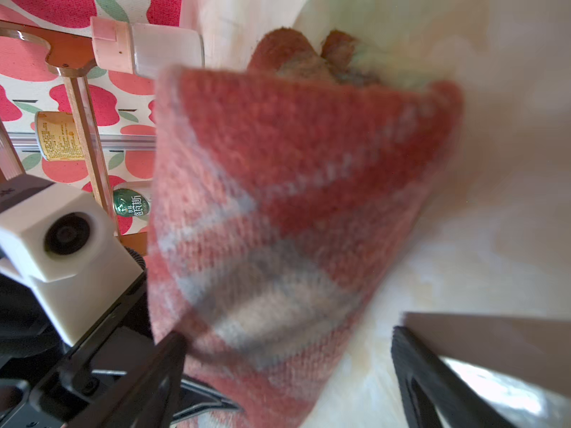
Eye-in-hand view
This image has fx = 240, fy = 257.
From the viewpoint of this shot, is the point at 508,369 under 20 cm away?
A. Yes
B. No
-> A
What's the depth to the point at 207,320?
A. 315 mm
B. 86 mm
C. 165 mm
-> B
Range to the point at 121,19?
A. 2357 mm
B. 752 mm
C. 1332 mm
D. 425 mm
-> D
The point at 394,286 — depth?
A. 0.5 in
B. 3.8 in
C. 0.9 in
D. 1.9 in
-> B
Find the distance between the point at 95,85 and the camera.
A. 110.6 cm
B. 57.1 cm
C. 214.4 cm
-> B
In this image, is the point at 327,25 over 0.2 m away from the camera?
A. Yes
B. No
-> B
